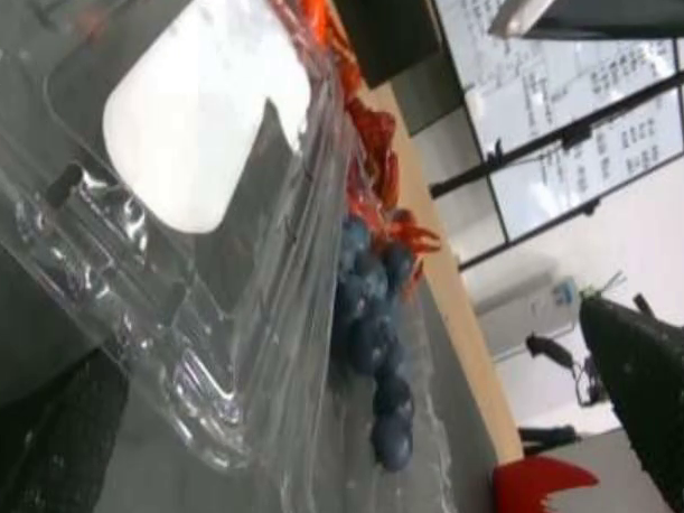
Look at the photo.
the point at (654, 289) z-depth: 3.00 m
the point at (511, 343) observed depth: 3.21 m
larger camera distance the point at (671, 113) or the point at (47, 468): the point at (671, 113)
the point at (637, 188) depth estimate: 2.79 m
